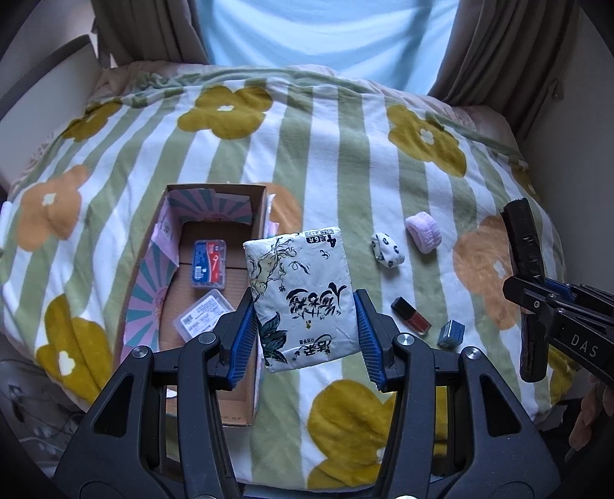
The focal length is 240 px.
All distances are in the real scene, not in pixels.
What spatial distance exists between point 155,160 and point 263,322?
0.563m

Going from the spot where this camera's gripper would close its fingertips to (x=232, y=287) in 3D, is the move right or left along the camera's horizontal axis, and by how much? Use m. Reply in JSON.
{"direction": "left", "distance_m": 0.113}

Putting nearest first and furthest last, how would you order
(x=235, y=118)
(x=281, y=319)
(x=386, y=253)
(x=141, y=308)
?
1. (x=281, y=319)
2. (x=141, y=308)
3. (x=386, y=253)
4. (x=235, y=118)

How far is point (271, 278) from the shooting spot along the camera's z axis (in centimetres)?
10.5

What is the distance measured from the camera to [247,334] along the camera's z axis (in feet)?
0.304

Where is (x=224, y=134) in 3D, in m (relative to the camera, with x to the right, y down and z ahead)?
(-0.196, -0.267, 0.508)

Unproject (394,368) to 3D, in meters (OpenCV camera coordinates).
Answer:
(0.031, 0.042, 0.068)

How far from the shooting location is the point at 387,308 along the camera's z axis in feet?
1.186

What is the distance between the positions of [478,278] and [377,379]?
0.448 meters

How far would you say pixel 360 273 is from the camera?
38.5 centimetres

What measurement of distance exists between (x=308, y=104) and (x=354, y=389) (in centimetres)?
65.6

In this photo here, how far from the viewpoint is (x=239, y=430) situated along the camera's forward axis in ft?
0.848

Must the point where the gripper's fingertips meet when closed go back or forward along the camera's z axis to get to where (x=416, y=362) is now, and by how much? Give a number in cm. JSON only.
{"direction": "back", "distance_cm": 6.6}

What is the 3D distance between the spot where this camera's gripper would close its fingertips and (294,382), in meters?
0.235

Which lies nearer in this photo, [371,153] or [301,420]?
[301,420]

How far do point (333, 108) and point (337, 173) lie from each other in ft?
0.788

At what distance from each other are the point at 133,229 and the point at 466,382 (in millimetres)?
551

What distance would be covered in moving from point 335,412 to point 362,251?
269 millimetres

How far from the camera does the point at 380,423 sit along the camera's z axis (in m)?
0.266

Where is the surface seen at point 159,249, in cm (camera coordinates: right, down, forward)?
(-21.9, 0.8, 31.0)

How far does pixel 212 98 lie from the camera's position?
56.7 centimetres

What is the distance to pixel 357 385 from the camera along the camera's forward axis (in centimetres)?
29.9

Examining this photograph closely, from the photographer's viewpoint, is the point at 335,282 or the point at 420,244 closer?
the point at 335,282

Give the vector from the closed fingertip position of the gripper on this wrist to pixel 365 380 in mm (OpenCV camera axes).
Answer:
(92, 169, 172)

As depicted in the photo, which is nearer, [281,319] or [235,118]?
[281,319]

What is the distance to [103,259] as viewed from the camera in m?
0.366

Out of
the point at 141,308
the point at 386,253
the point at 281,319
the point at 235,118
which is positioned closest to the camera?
the point at 281,319
